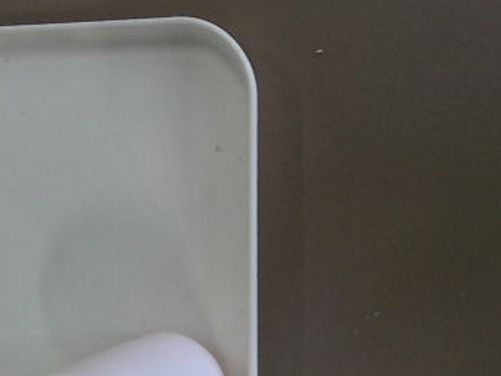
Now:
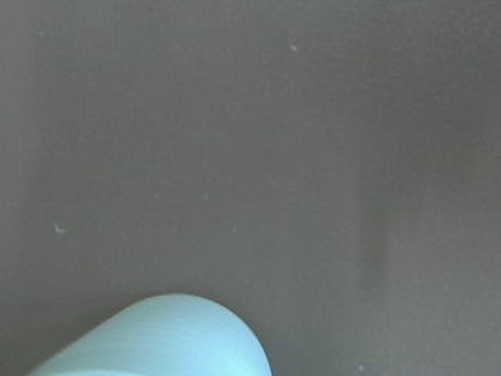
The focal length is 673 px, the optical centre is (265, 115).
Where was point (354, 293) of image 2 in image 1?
out of view
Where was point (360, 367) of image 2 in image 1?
out of view
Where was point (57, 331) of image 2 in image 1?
out of view
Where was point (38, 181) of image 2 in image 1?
out of view
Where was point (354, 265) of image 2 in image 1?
out of view
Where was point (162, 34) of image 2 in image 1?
out of view
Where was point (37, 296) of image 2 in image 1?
out of view
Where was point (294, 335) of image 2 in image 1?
out of view
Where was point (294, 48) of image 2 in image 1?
out of view
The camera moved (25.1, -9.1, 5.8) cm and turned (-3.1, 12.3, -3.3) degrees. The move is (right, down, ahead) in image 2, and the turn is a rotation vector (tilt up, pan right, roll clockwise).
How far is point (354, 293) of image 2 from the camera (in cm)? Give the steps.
Same point in image 1: out of view, so can't triangulate
Estimated depth ≈ 20.6 cm
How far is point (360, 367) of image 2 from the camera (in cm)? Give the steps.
Same point in image 1: out of view, so can't triangulate
Estimated depth ≈ 20.7 cm
